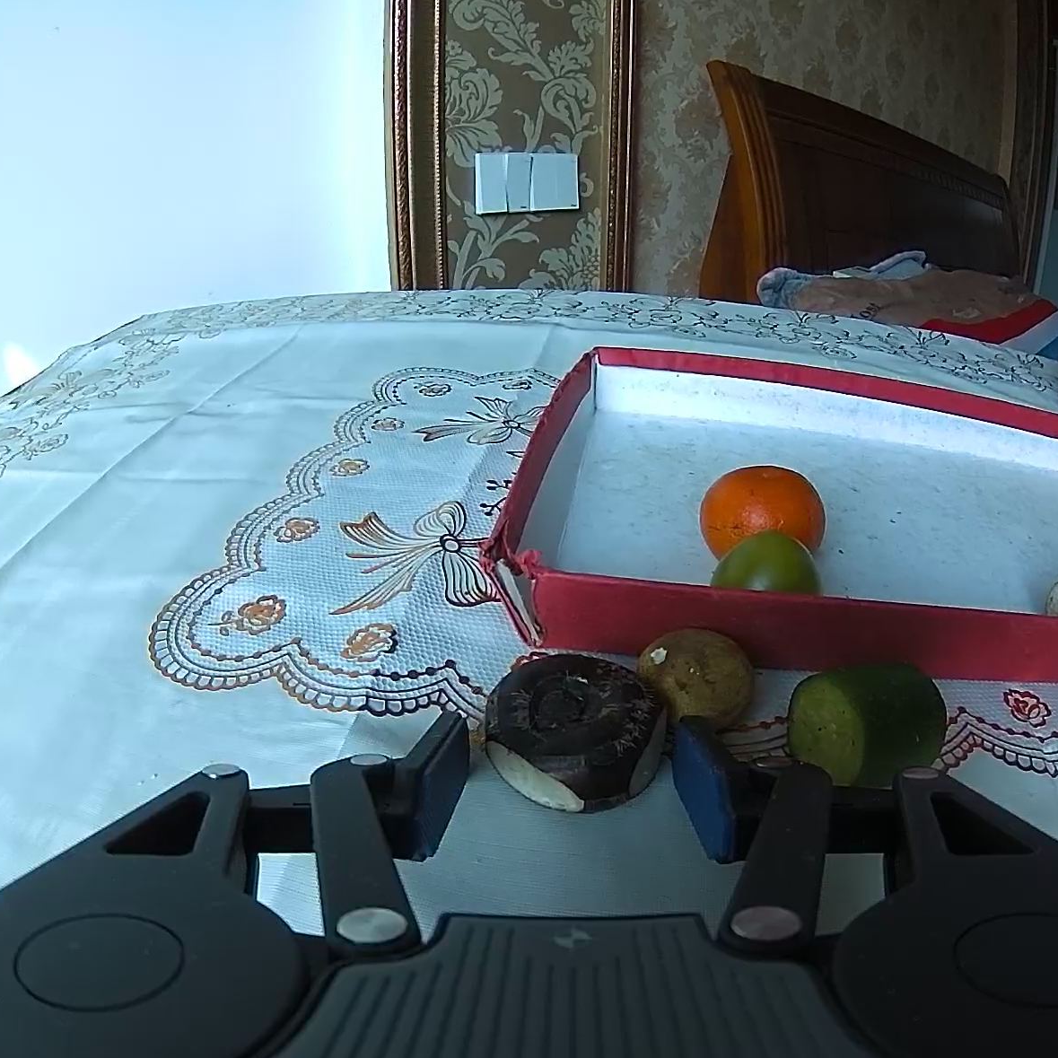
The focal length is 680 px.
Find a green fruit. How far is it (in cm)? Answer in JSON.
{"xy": [765, 563], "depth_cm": 19.0}
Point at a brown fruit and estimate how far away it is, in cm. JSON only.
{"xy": [696, 675], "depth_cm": 16.7}
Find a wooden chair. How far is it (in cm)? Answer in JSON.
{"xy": [847, 204], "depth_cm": 123.4}
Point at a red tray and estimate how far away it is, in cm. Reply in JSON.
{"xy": [891, 633], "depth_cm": 17.6}
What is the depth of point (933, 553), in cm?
25.0
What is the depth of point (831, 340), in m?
0.516
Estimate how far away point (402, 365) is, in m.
0.417
